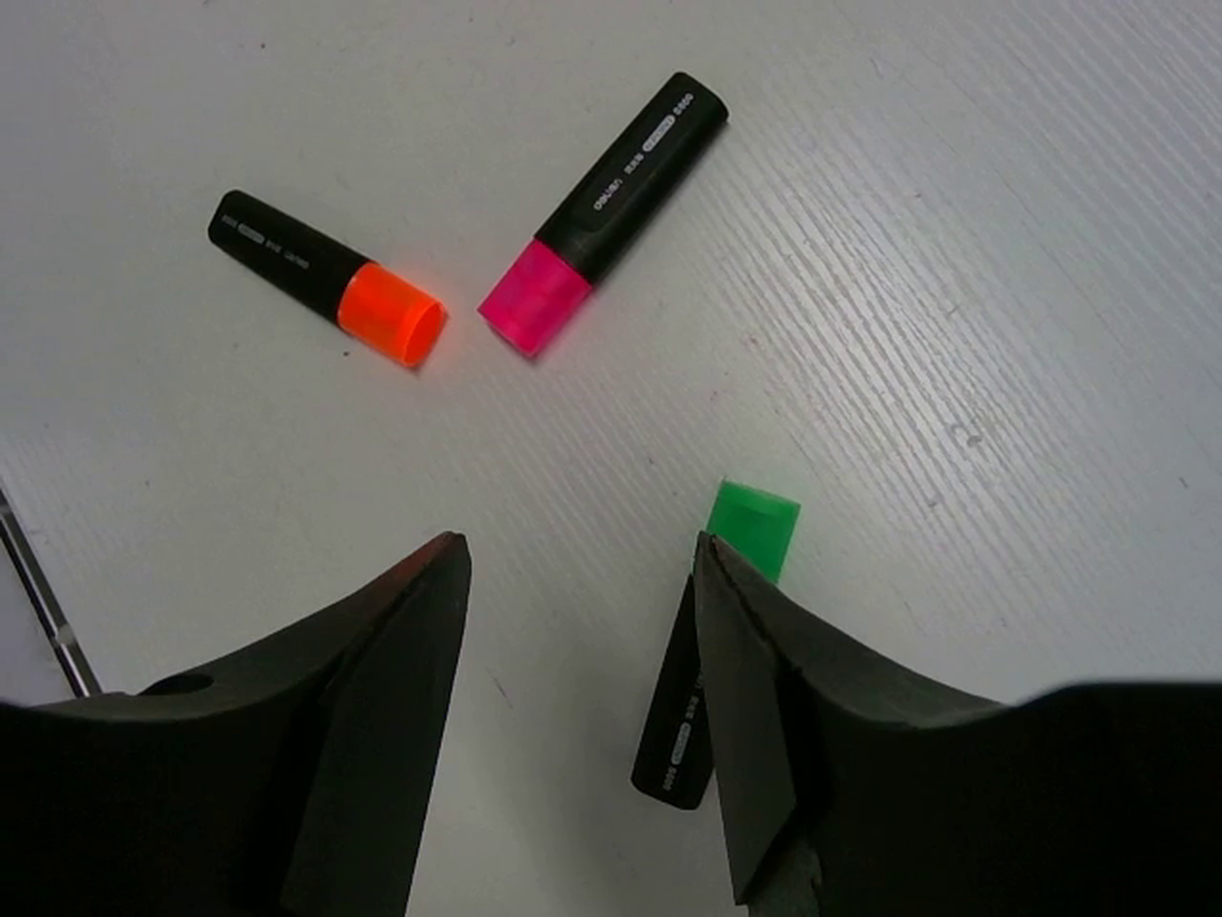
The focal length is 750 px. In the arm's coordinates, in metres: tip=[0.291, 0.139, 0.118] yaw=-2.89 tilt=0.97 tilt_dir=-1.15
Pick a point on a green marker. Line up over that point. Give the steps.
Green marker: at (753, 520)
Where the gripper would land: (668, 537)
Error right in the image ≈ 0.028 m
Error up in the image ≈ 0.006 m
Image right, in the arm's axes = (cos(yaw), sin(yaw)) = (cos(-2.89), sin(-2.89)) = (-0.969, -0.249)
Image up, in the arm's axes = (-sin(yaw), cos(yaw)) = (0.249, -0.969)
Move = error right * image right + error up * image up = 0.028 * (-0.969, -0.249) + 0.006 * (0.249, -0.969) = (-0.026, -0.013) m
Target = tip + move = (0.291, 0.139) + (-0.026, -0.013) = (0.265, 0.126) m
Distance to move = sqrt((-0.026)^2 + (-0.013)^2) = 0.029 m
Lined up to begin with (within 0.02 m)? 0.029 >= 0.02, so no
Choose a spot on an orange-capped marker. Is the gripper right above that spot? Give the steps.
Orange-capped marker: at (392, 316)
Where the gripper would land: (668, 537)
Error right in the image ≈ -0.096 m
Error up in the image ≈ 0.076 m
Image right, in the arm's axes = (cos(yaw), sin(yaw)) = (cos(-2.89), sin(-2.89)) = (-0.969, -0.249)
Image up, in the arm's axes = (-sin(yaw), cos(yaw)) = (0.249, -0.969)
Move = error right * image right + error up * image up = -0.096 * (-0.969, -0.249) + 0.076 * (0.249, -0.969) = (0.112, -0.050) m
Target = tip + move = (0.291, 0.139) + (0.112, -0.050) = (0.403, 0.089) m
Distance to move = sqrt(0.112^2 + (-0.050)^2) = 0.123 m
Lined up (within 0.02 m)? 0.123 >= 0.02, so no
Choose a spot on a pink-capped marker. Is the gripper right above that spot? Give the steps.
Pink-capped marker: at (631, 182)
Where the gripper would land: (668, 537)
Error right in the image ≈ -0.010 m
Error up in the image ≈ 0.117 m
Image right, in the arm's axes = (cos(yaw), sin(yaw)) = (cos(-2.89), sin(-2.89)) = (-0.969, -0.249)
Image up, in the arm's axes = (-sin(yaw), cos(yaw)) = (0.249, -0.969)
Move = error right * image right + error up * image up = -0.010 * (-0.969, -0.249) + 0.117 * (0.249, -0.969) = (0.039, -0.111) m
Target = tip + move = (0.291, 0.139) + (0.039, -0.111) = (0.330, 0.028) m
Distance to move = sqrt(0.039^2 + (-0.111)^2) = 0.118 m
Lined up (within 0.02 m)? 0.118 >= 0.02, so no
